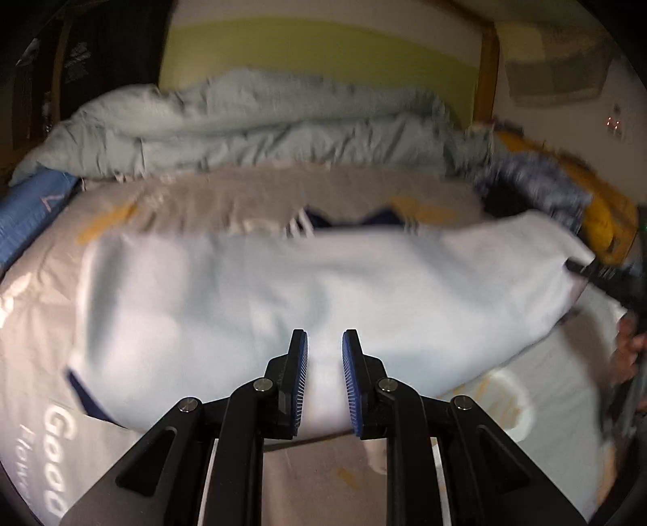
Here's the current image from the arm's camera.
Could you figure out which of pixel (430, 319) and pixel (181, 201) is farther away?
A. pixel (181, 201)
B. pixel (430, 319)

A. pixel (181, 201)

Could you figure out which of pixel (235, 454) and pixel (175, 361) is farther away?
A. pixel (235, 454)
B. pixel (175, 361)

B. pixel (175, 361)

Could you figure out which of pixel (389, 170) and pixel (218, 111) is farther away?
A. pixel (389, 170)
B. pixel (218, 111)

A. pixel (389, 170)

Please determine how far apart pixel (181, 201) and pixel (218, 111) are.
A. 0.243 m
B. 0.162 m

A. 0.243 m

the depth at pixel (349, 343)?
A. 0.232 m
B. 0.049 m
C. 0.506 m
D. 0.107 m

D. 0.107 m

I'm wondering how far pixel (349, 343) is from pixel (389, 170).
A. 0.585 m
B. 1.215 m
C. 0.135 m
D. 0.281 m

A. 0.585 m

